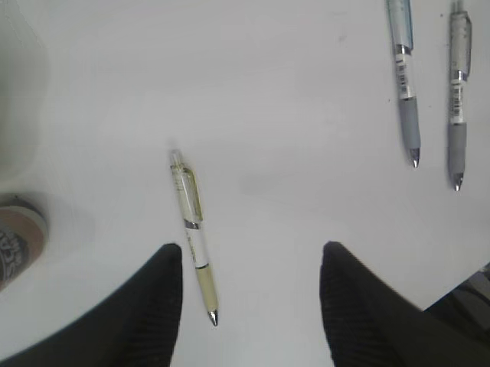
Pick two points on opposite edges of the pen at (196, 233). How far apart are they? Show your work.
True size: about 14.5 cm
Edge pixels: (177, 150), (217, 321)
Apparent size = sqrt((217 - 177)^2 + (321 - 150)^2) = 176 px
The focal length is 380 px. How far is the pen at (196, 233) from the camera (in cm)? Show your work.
Distance from the camera = focal length * true size / apparent size = 380 * 14.5 / 176 = 31.3 cm
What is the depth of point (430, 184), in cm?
31.1
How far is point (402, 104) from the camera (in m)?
0.293
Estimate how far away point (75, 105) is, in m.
0.278
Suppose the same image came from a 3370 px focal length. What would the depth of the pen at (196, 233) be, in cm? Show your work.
Distance from the camera = focal length * true size / apparent size = 3370 * 14.5 / 176 = 277.6 cm
